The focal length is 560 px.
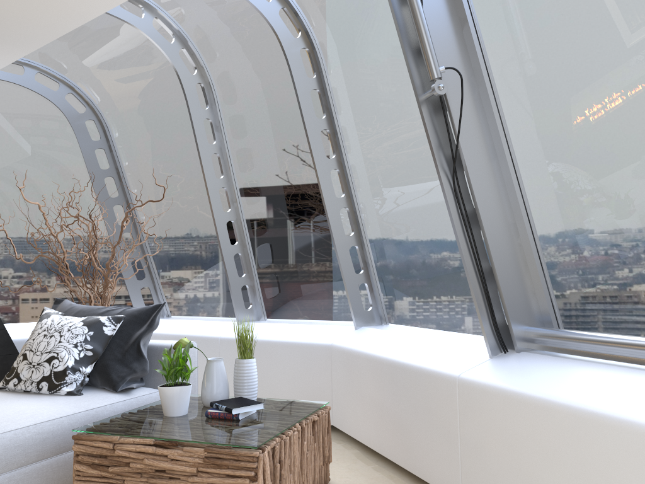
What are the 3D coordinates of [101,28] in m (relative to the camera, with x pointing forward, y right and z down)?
(4.68, -1.85, -1.79)

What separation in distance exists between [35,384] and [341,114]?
2.65 metres

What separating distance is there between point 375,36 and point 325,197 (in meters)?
1.19

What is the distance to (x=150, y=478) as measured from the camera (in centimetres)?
241

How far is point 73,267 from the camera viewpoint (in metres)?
5.50

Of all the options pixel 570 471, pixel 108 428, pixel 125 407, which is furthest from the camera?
pixel 125 407

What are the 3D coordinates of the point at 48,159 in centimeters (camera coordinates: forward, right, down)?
(544, -267, -80)

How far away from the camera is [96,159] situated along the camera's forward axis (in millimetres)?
5676

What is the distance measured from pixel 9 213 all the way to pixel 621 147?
16.8 feet

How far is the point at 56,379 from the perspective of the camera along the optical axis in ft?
10.7

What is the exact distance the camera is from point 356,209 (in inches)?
166

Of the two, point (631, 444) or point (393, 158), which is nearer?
point (631, 444)

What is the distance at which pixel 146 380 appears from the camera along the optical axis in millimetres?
3731

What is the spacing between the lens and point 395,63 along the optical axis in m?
3.27

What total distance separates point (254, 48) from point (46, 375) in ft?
9.06

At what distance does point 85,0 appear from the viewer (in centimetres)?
357

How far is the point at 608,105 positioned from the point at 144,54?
3.98m

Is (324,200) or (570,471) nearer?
(570,471)

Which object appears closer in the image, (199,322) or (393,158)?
(393,158)

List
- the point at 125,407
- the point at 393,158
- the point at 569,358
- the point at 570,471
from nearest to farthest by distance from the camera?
the point at 570,471 < the point at 569,358 < the point at 125,407 < the point at 393,158

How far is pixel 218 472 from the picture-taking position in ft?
7.51

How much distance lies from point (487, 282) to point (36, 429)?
7.62 ft

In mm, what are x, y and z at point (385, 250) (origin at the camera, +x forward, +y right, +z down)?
(4029, 452, 61)
